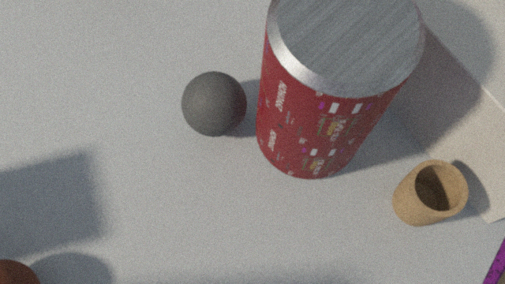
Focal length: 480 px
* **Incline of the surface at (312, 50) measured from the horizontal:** 0 degrees
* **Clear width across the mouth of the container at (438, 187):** 3 centimeters
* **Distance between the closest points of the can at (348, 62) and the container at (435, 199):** 3 centimeters
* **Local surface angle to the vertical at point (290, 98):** 0 degrees
